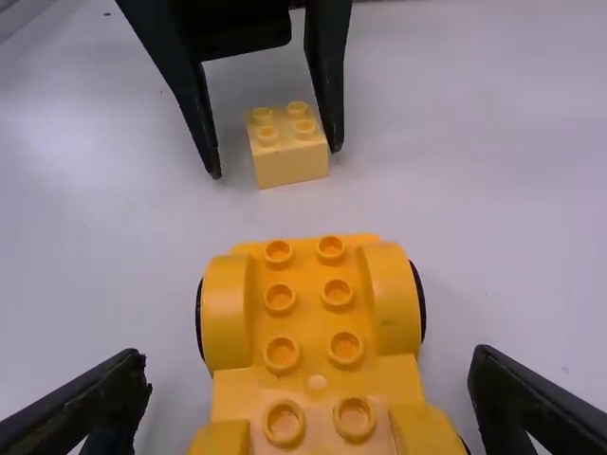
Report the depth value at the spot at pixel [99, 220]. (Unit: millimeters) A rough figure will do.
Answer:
The camera sees the spot at pixel [99, 220] at a depth of 160 millimeters.
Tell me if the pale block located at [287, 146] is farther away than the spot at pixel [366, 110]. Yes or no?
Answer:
no
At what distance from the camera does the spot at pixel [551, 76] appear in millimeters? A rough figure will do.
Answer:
The camera is separated from the spot at pixel [551, 76] by 218 millimeters.
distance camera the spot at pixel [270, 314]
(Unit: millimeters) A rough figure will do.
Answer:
The spot at pixel [270, 314] has a depth from the camera of 101 millimeters.
